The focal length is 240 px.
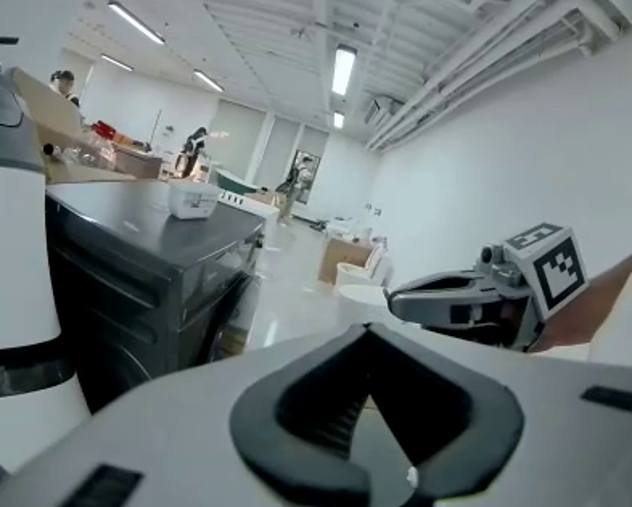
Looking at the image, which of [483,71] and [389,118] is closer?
[483,71]

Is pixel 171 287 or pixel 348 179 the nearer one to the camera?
pixel 171 287

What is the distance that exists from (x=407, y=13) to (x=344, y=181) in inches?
133.13

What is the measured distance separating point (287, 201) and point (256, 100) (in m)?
2.184

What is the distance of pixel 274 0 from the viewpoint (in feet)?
5.243

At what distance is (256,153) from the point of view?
459.6 centimetres

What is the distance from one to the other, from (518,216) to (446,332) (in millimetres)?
1354

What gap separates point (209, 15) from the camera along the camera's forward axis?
6.931ft

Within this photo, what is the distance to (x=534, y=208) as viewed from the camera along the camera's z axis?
0.952m

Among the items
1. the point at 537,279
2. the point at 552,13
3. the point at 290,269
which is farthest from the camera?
the point at 290,269

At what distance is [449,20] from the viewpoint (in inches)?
43.60

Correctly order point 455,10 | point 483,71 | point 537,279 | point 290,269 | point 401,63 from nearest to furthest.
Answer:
point 537,279, point 455,10, point 483,71, point 401,63, point 290,269

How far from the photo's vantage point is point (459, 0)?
0.698m

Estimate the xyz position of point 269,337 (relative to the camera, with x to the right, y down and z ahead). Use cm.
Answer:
(-38.5, 68.5, 202.7)

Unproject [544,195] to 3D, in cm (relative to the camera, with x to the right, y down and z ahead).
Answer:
(116.1, -24.4, 88.6)

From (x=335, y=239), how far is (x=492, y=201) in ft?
6.918

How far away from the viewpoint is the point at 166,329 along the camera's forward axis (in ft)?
1.547

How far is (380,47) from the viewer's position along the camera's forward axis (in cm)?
182.6

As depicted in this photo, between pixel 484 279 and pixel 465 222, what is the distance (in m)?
1.706

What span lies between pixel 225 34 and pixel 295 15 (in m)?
1.557

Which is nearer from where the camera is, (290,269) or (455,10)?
(455,10)

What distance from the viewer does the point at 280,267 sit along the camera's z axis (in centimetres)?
340.0

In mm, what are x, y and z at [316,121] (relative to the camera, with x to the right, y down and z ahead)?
(-68, -2548, 4288)
